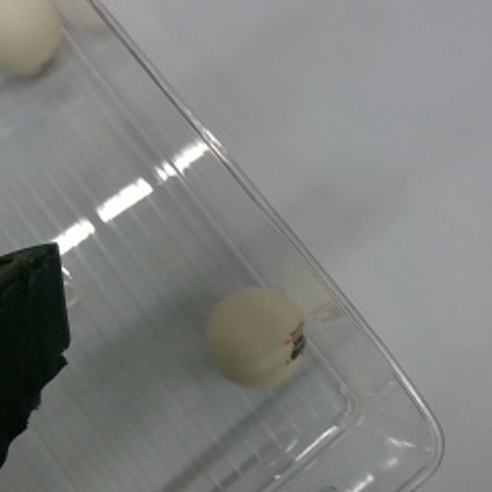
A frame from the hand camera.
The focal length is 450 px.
teleop here, will the white ping-pong ball fit between the pads at 7.2 centimetres open? True or false? True
How far into the scene is the white ping-pong ball, counting from the camera? Use cm. Round it. Answer in a sentence. I'd say 17 centimetres.
